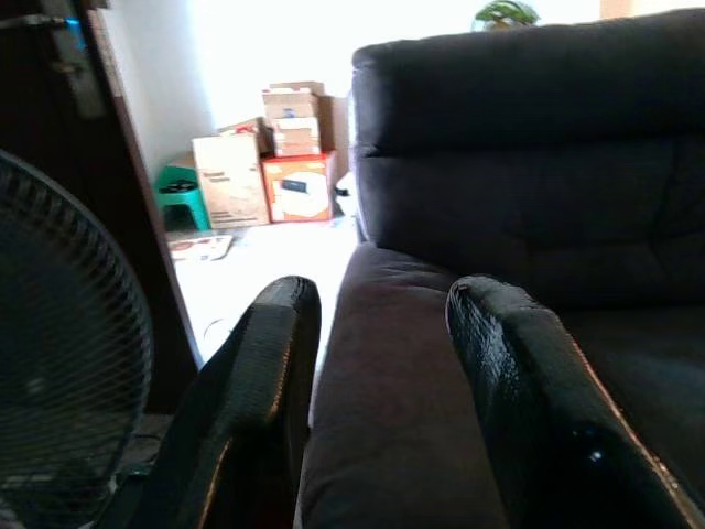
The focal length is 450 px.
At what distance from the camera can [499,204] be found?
84.1 cm

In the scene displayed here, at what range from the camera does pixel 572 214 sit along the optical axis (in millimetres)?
841

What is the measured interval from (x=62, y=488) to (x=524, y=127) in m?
0.864

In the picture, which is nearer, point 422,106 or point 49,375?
point 49,375

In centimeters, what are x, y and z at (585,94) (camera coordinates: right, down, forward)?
(43.5, -32.5, 82.3)

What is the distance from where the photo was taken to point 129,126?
37.70 inches

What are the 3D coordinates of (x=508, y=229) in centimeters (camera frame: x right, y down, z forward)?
(29.3, -7.1, 84.1)

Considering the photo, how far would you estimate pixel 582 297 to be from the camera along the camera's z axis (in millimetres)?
846

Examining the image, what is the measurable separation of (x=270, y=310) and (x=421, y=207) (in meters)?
0.793

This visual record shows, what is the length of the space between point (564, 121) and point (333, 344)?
614mm

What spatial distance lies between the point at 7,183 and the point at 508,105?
783mm

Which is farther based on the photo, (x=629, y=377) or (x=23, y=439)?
(x=629, y=377)

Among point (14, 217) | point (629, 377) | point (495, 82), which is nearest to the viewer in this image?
point (14, 217)

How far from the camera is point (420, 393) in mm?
485

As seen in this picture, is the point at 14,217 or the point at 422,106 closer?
the point at 14,217

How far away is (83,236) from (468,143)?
27.45 inches

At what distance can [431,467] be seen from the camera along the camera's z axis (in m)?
0.406

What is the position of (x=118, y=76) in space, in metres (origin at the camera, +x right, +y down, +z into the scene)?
(-0.500, -0.404, 0.931)

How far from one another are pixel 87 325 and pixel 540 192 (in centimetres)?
77.2

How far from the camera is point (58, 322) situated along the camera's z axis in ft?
1.159

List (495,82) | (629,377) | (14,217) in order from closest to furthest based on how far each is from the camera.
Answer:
1. (14,217)
2. (629,377)
3. (495,82)

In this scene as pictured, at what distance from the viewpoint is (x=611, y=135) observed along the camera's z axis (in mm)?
848

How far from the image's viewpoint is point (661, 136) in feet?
2.800
